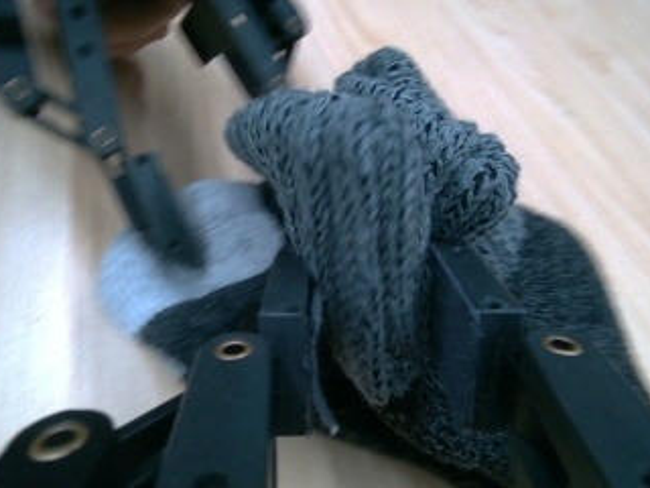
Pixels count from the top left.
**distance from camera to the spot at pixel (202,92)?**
Approximately 227 millimeters

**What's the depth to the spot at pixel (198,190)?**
Approximately 163 millimeters

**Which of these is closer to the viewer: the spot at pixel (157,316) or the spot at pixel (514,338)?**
The spot at pixel (514,338)

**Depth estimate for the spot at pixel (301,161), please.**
Approximately 86 millimeters

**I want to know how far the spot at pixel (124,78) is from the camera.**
Approximately 223 millimeters

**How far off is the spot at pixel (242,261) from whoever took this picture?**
Approximately 147 millimeters

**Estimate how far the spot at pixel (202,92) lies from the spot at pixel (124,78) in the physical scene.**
Approximately 38 millimeters

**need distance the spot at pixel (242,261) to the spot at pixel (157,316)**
Approximately 31 millimeters

